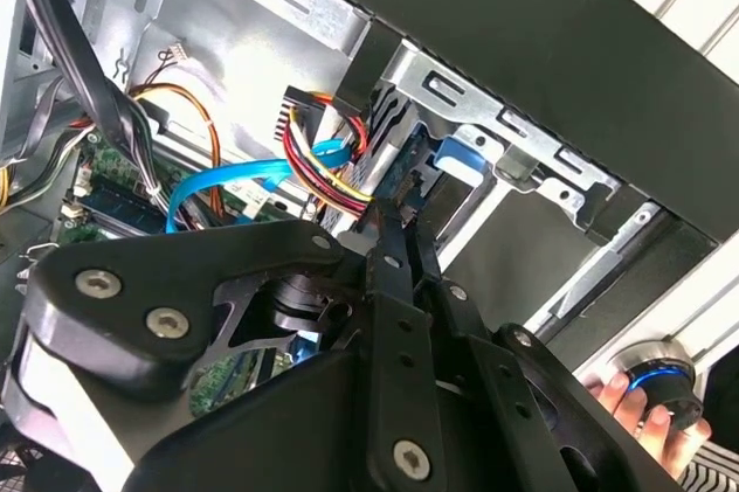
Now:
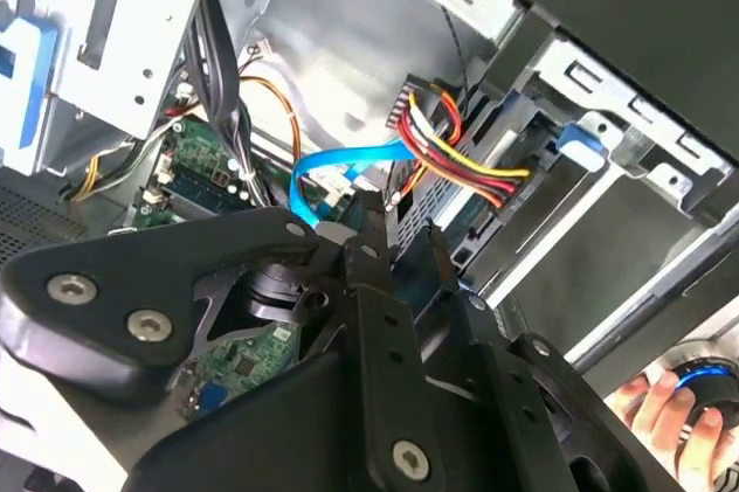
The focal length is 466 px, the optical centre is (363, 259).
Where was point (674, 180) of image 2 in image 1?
[564, 194]
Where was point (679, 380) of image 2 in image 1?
[633, 381]
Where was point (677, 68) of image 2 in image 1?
[540, 78]
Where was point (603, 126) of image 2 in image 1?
[482, 139]
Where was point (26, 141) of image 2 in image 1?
out of view
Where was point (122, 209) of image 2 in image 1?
[47, 223]
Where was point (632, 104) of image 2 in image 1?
[501, 117]
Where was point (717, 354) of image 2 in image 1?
[671, 355]
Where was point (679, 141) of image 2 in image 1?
[558, 156]
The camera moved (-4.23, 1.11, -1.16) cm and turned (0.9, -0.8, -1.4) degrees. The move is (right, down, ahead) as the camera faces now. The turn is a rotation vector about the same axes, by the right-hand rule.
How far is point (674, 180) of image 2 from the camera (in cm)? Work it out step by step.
Same point in image 1: (564, 194)
Lens distortion: small
Without the rotation = (564, 194) rotated by (-0.9, 0.8, 1.4) degrees = (573, 206)
Parallax in x = 573 − 674 = -101 px
Pixels from centre = 573 − 363 = 210 px
Depth = (focal length × move right − pixels from centre × move ahead) ÷ parallax = (466 × (-4.23) − 210 × (-1.16)) ÷ (-101) = (-1971.18 − (-243.6)) ÷ (-101) = -1727.58 ÷ (-101) = 17.1 cm
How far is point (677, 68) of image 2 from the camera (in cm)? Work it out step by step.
Same point in image 1: (540, 78)
Lens distortion: small
Without the rotation = (540, 78) rotated by (-0.9, 0.8, 1.4) degrees = (551, 90)
Parallax in x = 551 − 677 = -126 px
Pixels from centre = 551 − 363 = 188 px
Depth = (focal length × move right − pixels from centre × move ahead) ÷ parallax = (466 × (-4.23) − 188 × (-1.16)) ÷ (-126) = (-1971.18 − (-218.08)) ÷ (-126) = -1753.1 ÷ (-126) = 13.9 cm
